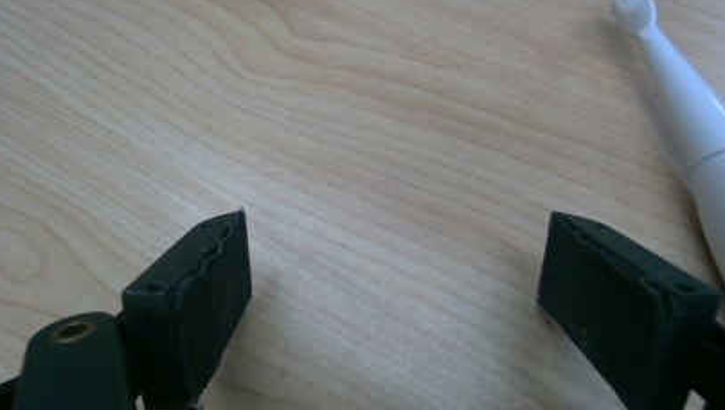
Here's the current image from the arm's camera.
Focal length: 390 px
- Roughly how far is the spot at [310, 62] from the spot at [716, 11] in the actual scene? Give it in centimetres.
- About 16.6 centimetres, straight-line.
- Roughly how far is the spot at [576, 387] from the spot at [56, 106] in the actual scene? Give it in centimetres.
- About 18.8 centimetres, straight-line.
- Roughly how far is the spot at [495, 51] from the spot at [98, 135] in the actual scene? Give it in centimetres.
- About 14.8 centimetres, straight-line.
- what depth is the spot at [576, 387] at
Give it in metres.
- Maybe 0.094 metres.
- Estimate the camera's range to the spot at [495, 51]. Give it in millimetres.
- The spot at [495, 51] sits about 151 millimetres away.
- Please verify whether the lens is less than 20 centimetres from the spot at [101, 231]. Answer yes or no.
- Yes
